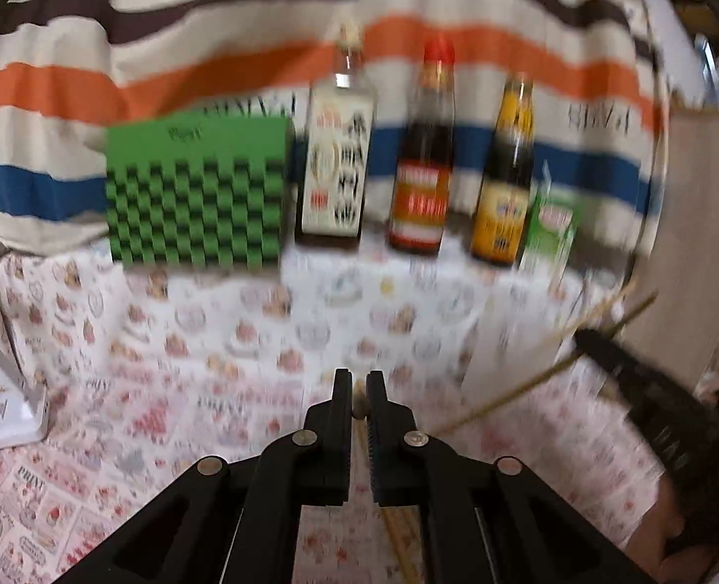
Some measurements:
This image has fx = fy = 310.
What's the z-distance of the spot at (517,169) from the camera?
about 29.1 centimetres

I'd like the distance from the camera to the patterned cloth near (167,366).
about 29.6 centimetres

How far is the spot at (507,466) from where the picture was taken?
about 6.2 centimetres

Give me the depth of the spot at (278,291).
about 28.5 centimetres

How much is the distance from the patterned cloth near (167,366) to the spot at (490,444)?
about 36.6 centimetres

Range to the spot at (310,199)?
about 28.6 centimetres

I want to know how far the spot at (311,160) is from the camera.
about 27.0 centimetres

